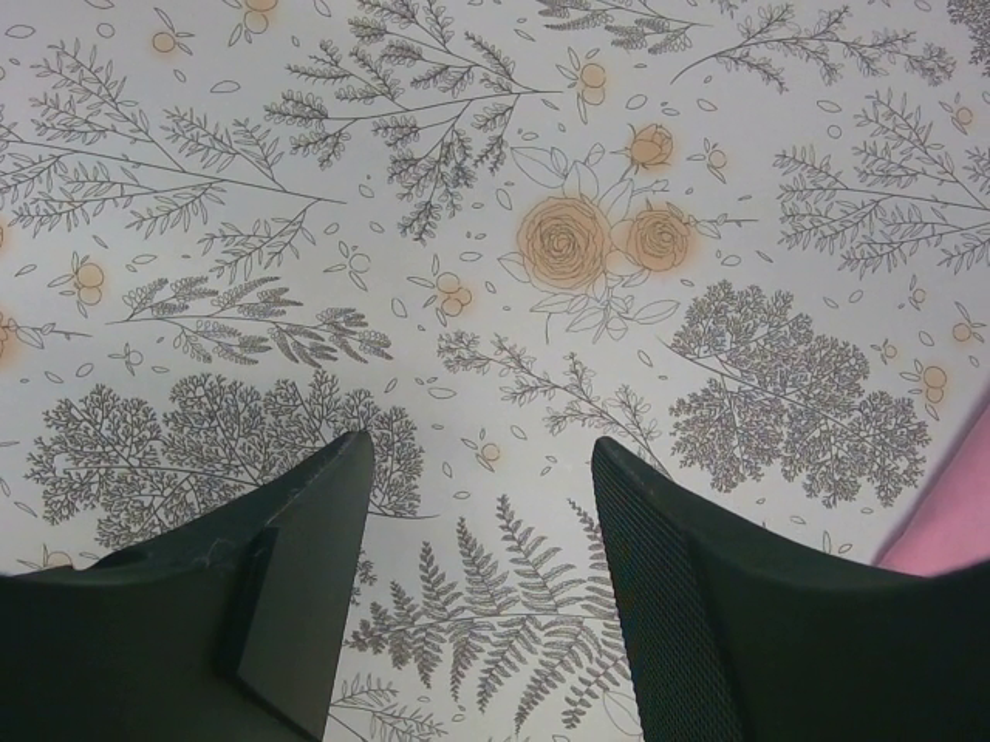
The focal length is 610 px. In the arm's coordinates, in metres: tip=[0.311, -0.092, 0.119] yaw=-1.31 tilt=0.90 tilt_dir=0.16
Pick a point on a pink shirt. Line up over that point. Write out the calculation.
Pink shirt: at (947, 534)
Where the gripper would land: (451, 424)
Offset right in the image ≈ 0.215 m
Offset up in the image ≈ -0.048 m
Image right, in the arm's axes = (cos(yaw), sin(yaw)) = (cos(-1.31), sin(-1.31)) = (0.258, -0.966)
Image up, in the arm's axes = (-sin(yaw), cos(yaw)) = (0.966, 0.258)
Move = offset right × image right + offset up × image up = 0.215 × (0.258, -0.966) + (-0.048) × (0.966, 0.258) = (0.009, -0.220) m
Goal = tip + move = (0.311, -0.092) + (0.009, -0.220) = (0.320, -0.312) m
Length of the move = √(0.009² + (-0.220)²) = 0.220 m
Already lined up (within 0.02 m)? 0.220 ≥ 0.02, so no
